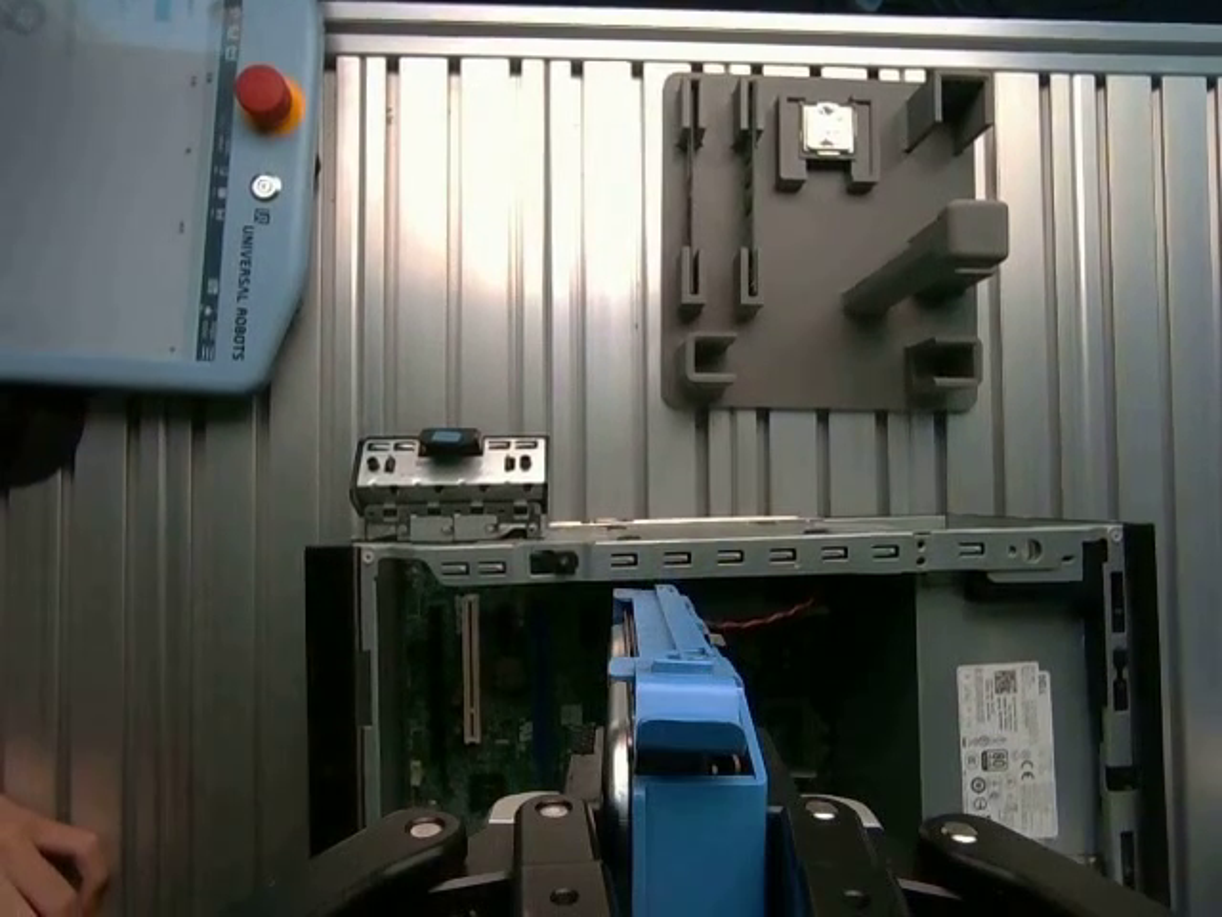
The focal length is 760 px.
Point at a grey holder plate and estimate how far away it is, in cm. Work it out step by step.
Pixel: (825, 262)
Opposite edges: (835, 81), (835, 407)
Size in pixels = 407 - 81 = 326 px
Real size: about 21.5 cm
Distance from the camera = focal length * real size / size in pixels = 760 * 21.5 / 326 = 50.1 cm
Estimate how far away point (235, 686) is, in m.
0.47
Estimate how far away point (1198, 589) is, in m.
0.50
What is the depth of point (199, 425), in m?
0.47
